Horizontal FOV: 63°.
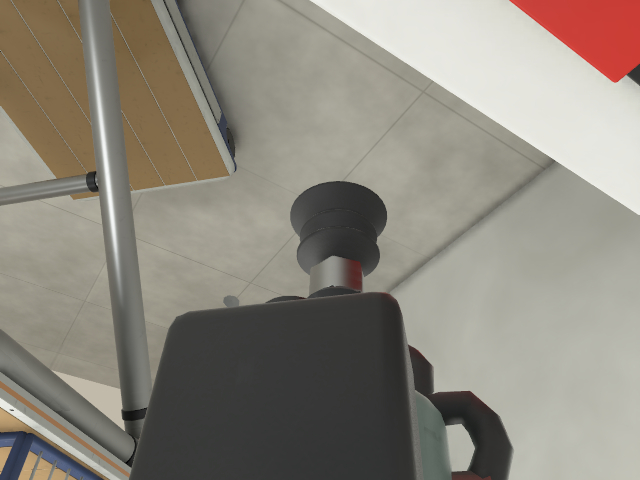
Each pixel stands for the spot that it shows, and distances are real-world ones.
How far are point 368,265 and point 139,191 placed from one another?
1.46 metres

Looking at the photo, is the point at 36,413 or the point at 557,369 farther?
the point at 557,369

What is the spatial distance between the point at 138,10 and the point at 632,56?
104.9 centimetres

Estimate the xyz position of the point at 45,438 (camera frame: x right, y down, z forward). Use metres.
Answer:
(-0.350, 0.253, 0.670)

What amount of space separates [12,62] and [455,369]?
1400 millimetres

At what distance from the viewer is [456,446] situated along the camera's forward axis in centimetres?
143.5

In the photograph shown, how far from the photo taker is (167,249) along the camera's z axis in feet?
6.18

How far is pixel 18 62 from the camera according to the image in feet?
3.92

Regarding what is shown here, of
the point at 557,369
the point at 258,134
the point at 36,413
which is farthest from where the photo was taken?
the point at 258,134

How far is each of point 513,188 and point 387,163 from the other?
0.41 meters

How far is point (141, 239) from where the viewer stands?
184.9cm

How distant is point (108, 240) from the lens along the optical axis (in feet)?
2.92

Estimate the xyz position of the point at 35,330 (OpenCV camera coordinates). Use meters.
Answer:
(-1.257, 0.400, 2.321)

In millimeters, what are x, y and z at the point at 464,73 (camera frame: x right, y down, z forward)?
(112, -129, 407)

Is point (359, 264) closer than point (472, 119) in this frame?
Yes

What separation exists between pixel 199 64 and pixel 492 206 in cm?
99.1

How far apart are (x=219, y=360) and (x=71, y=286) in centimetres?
223.2

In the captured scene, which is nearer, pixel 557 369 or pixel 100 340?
pixel 557 369

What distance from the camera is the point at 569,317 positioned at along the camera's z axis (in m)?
1.28

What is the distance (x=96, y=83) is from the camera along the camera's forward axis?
0.90m

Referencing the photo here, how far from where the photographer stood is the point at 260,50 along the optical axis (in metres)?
1.31

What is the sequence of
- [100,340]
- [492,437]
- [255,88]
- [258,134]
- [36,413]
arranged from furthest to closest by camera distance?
1. [100,340]
2. [258,134]
3. [255,88]
4. [36,413]
5. [492,437]

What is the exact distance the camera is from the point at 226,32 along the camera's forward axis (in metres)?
1.27
